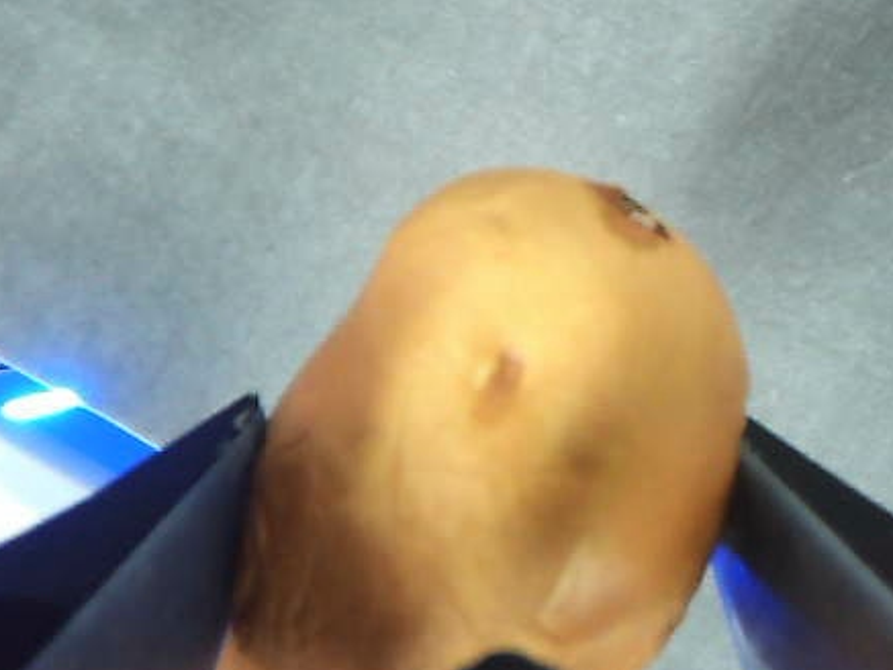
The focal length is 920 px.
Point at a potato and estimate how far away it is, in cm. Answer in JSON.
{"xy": [499, 429], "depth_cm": 9.0}
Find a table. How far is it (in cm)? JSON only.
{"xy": [887, 21], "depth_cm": 33.6}
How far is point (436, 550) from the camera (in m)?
0.09
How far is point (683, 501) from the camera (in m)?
0.10
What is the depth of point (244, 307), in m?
0.35
